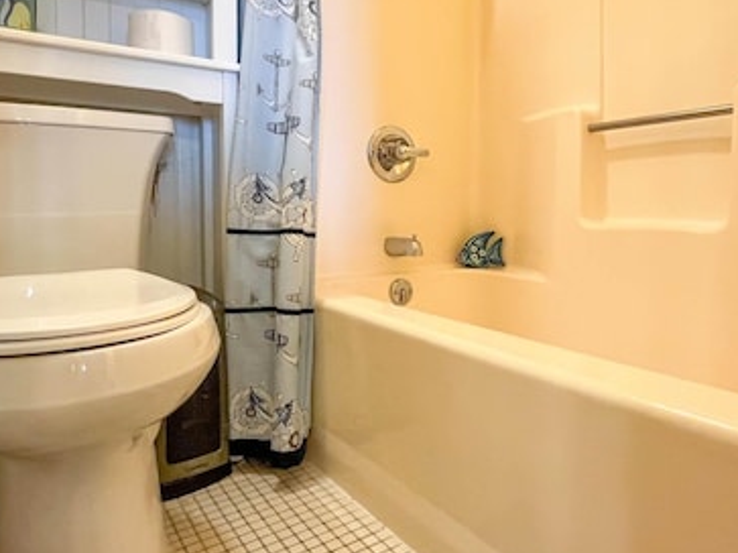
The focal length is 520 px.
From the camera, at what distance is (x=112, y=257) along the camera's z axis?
1.17 m

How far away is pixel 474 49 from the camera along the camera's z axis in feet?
5.58

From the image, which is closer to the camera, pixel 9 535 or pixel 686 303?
pixel 9 535

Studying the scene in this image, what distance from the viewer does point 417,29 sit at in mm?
1578

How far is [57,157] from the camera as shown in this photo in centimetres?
108

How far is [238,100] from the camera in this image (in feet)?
3.92

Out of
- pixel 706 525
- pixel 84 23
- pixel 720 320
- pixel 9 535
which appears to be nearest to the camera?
pixel 706 525

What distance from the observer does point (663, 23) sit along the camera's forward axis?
3.82 feet

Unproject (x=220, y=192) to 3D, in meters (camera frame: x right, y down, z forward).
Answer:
(-0.35, -0.21, 1.32)

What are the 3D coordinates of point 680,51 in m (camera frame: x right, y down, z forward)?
(0.77, -0.55, 1.14)

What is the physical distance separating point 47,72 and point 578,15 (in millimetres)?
1284

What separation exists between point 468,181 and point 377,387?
0.93m

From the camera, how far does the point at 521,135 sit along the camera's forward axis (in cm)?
155

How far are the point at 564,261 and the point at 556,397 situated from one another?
32.7 inches

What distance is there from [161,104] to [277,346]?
2.15ft

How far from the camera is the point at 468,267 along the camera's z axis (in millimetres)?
1638

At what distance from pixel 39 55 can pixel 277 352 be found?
73 centimetres

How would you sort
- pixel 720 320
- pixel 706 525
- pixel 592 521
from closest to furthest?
pixel 706 525 < pixel 592 521 < pixel 720 320

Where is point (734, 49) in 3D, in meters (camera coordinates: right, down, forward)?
(0.83, -0.51, 1.04)

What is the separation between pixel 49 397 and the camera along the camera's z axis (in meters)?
0.67

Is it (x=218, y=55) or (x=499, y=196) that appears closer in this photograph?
(x=218, y=55)

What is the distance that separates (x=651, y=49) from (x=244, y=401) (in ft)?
4.30

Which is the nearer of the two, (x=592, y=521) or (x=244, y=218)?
(x=592, y=521)
